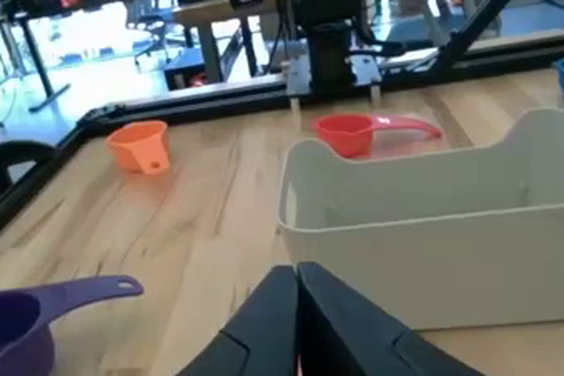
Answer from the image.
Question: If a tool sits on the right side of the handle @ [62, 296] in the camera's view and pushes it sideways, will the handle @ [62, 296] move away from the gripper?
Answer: yes

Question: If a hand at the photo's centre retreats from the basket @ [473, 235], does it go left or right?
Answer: left

